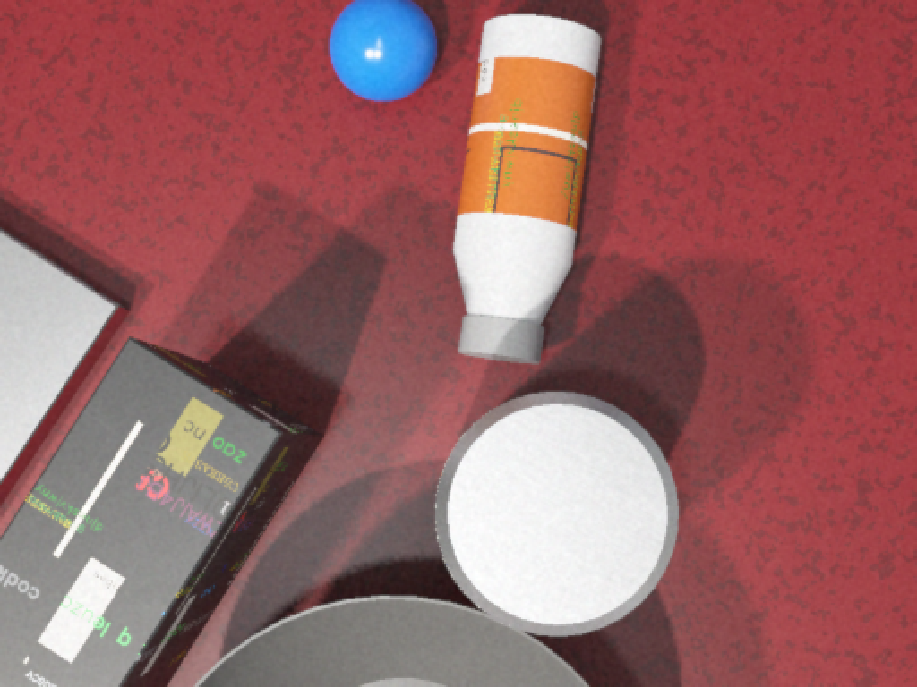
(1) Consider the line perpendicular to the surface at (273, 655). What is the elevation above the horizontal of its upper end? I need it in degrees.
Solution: About 22 degrees.
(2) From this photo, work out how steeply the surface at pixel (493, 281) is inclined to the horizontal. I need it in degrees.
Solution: About 28 degrees.
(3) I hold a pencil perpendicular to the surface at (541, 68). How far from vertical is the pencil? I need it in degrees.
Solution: About 3 degrees.
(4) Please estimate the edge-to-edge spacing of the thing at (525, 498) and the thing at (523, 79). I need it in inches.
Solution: About 0.5 inches.
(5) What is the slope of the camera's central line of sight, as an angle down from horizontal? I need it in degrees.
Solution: About 86 degrees.
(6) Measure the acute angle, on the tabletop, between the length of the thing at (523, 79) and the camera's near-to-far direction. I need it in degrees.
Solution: About 11 degrees.
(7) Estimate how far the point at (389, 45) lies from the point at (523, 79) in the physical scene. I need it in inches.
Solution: About 2.0 inches.
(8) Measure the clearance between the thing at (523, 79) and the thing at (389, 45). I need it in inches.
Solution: About 0.6 inches.
